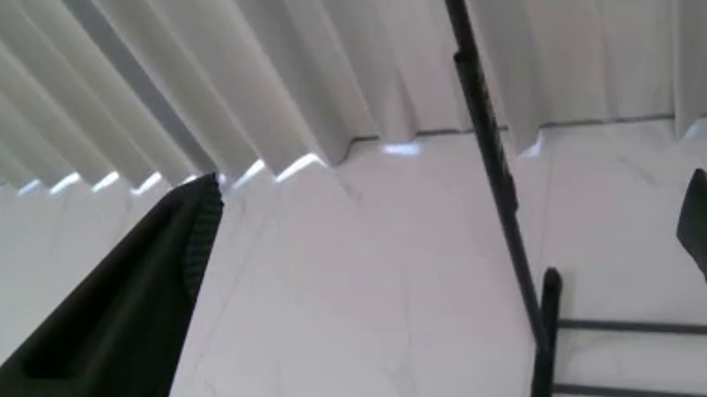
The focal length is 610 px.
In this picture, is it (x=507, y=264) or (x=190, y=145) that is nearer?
(x=507, y=264)

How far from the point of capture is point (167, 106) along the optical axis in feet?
5.976

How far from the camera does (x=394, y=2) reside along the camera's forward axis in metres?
1.439

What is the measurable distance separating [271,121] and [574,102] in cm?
84.4

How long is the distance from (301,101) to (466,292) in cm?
69.0

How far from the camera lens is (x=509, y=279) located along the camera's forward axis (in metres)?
1.333

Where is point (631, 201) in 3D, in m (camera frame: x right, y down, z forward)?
(0.648, 0.007, 1.351)

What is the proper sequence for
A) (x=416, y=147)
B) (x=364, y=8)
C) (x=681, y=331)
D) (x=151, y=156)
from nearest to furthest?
(x=681, y=331) → (x=364, y=8) → (x=416, y=147) → (x=151, y=156)

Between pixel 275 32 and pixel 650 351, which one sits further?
pixel 275 32

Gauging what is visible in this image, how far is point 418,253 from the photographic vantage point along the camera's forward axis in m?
1.473

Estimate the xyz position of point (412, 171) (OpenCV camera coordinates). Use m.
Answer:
(0.168, -0.072, 1.656)

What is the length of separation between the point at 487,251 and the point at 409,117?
49.1 cm

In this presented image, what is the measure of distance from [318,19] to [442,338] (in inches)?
33.11

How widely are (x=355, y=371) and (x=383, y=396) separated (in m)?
0.092

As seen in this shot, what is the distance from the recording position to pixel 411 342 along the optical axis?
1325 millimetres

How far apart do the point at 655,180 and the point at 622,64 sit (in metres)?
0.287

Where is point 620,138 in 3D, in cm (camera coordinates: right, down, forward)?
(67.8, -15.2, 147.7)

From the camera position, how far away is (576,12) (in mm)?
1319

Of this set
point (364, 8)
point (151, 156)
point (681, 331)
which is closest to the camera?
point (681, 331)

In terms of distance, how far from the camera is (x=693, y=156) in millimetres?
1360

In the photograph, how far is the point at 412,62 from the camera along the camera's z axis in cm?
156.2

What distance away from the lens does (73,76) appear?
182.9cm

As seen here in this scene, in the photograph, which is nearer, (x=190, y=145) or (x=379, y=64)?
(x=379, y=64)
